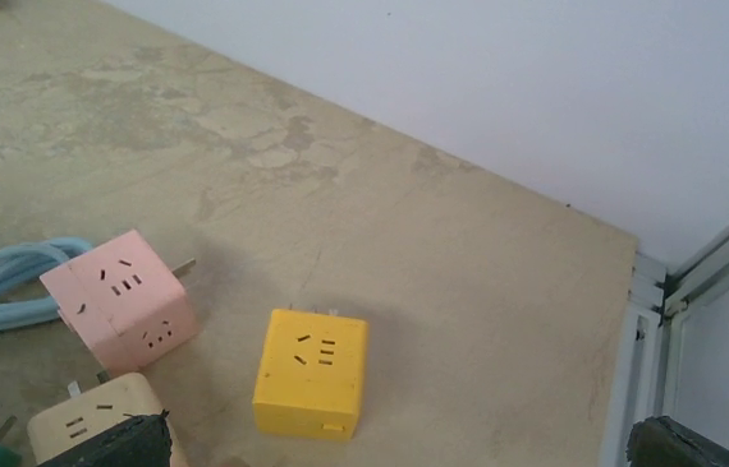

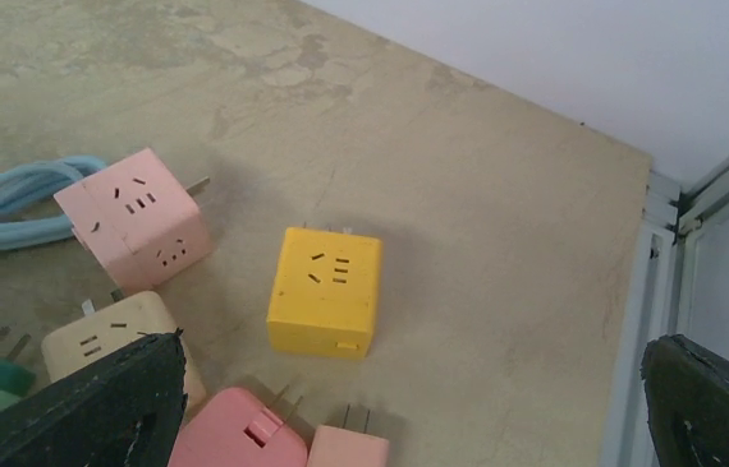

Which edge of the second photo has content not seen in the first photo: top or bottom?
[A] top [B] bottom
[B]
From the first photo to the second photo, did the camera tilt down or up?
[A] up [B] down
[B]
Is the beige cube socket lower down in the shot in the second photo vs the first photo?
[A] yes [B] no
[B]
